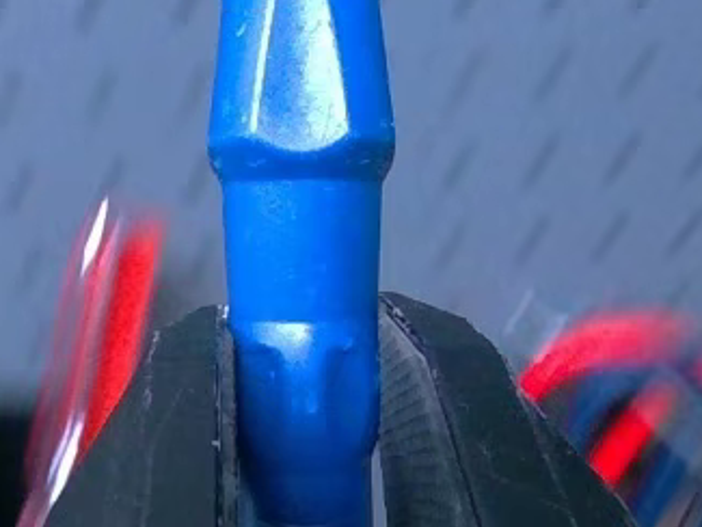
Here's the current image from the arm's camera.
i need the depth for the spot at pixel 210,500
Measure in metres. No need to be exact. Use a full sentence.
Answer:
Along the camera's viewing axis, the spot at pixel 210,500 is 0.07 metres out.
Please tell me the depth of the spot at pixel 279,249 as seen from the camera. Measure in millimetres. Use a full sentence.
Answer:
The camera is separated from the spot at pixel 279,249 by 89 millimetres.
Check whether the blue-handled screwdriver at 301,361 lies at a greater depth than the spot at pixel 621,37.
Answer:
No.
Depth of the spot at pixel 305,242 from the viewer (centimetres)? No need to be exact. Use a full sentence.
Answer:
Along the camera's viewing axis, the spot at pixel 305,242 is 9 centimetres out.
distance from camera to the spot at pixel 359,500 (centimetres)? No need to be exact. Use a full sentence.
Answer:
The range from the camera to the spot at pixel 359,500 is 10 centimetres.
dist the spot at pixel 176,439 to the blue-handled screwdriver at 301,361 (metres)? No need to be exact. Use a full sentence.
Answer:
The Euclidean distance from the spot at pixel 176,439 to the blue-handled screwdriver at 301,361 measures 0.02 metres.
